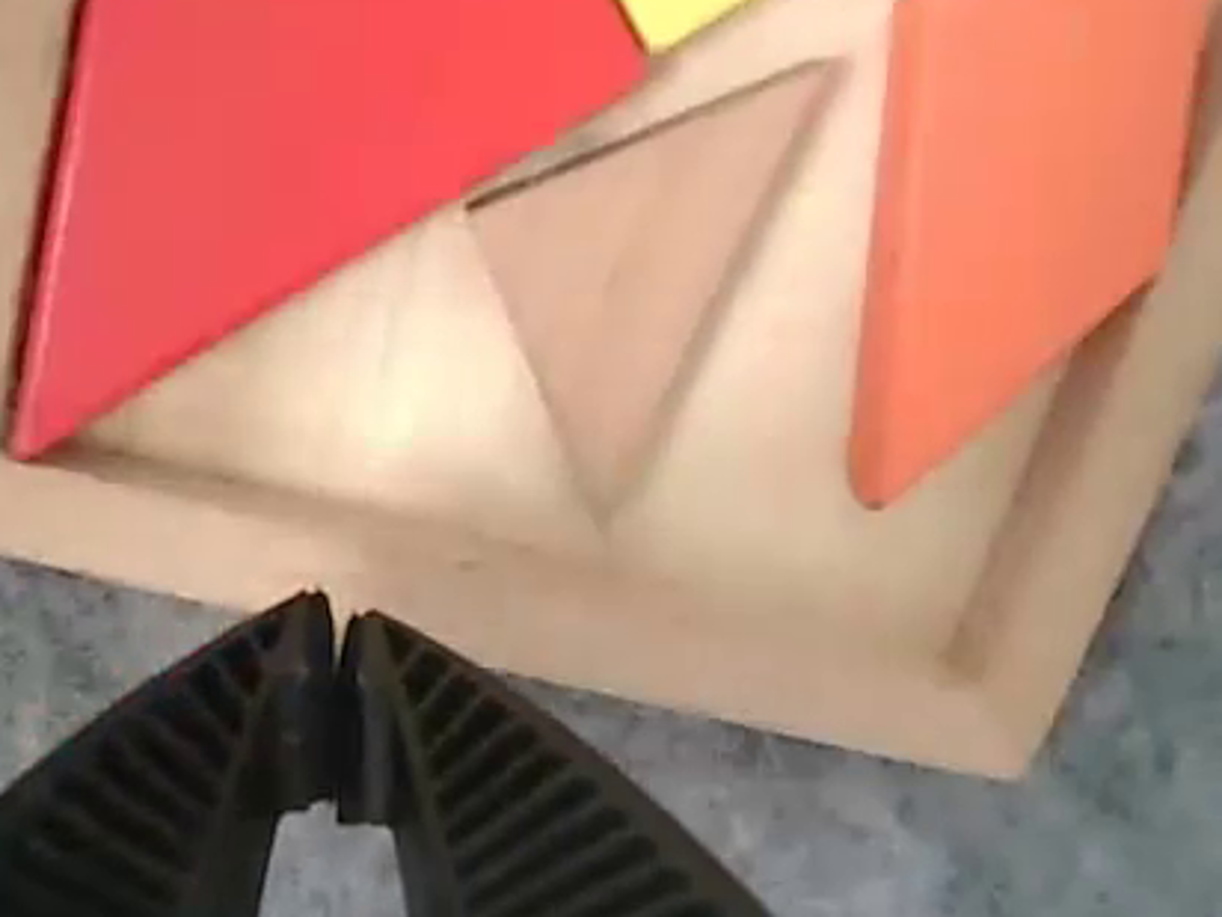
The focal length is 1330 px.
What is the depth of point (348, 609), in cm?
14.0
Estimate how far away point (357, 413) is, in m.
0.14
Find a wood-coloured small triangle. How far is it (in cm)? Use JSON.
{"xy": [633, 286], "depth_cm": 13.5}
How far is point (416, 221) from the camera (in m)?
0.13
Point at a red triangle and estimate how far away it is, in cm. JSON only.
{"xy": [321, 45], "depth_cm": 12.3}
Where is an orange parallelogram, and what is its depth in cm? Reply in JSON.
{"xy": [1039, 108], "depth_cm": 12.7}
